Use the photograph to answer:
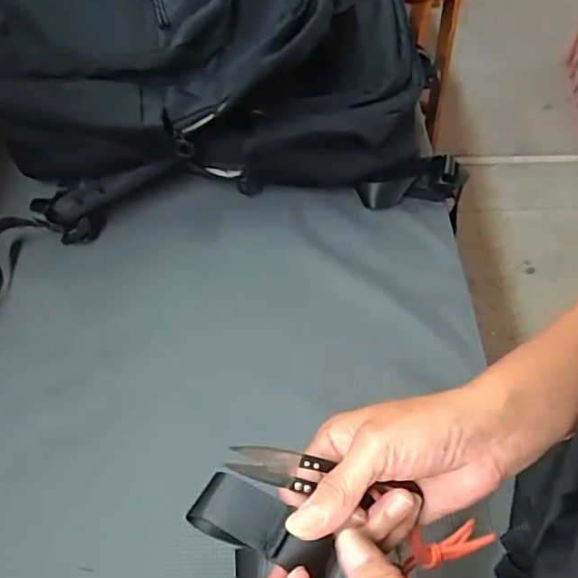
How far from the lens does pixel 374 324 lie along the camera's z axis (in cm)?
51.3

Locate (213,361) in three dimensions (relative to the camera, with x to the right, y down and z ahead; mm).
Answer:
(-67, 66, 482)

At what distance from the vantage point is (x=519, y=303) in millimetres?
1530

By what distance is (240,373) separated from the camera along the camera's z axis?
482mm

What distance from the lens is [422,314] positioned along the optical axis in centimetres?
51.6

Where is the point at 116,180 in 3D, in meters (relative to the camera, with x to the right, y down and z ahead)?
(-0.169, -0.105, 0.551)

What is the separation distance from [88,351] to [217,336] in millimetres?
113

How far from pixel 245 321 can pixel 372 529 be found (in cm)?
28.7

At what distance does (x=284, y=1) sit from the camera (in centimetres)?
54.6

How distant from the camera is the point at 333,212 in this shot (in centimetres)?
58.4

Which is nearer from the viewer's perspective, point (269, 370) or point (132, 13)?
point (269, 370)

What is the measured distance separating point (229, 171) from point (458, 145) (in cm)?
143.3

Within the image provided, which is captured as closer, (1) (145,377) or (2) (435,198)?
(1) (145,377)

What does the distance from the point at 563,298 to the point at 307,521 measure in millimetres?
1515

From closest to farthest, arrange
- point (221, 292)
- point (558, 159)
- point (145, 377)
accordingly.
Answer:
1. point (145, 377)
2. point (221, 292)
3. point (558, 159)

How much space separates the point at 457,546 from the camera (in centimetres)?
29.2

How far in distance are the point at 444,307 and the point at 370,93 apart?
220 millimetres

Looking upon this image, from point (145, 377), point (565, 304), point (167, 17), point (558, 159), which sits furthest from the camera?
point (558, 159)

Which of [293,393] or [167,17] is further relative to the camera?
[167,17]

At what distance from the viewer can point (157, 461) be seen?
431 mm

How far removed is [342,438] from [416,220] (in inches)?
14.37

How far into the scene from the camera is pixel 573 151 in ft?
6.231

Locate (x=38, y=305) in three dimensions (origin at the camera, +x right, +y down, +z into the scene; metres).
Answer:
(-0.228, 0.016, 0.501)
